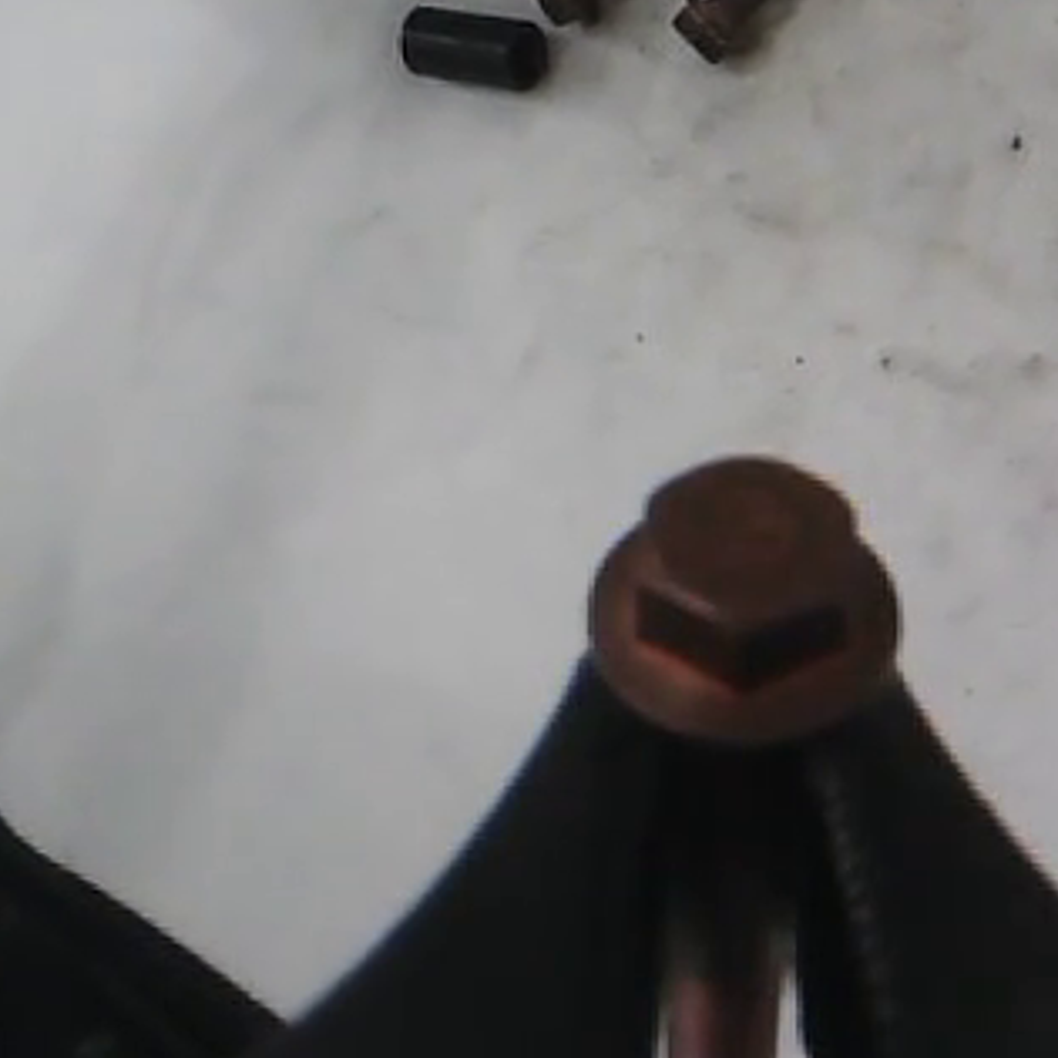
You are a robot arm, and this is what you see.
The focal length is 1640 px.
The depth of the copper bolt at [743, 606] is 10.0 centimeters.
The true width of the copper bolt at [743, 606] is 1.9 centimeters.
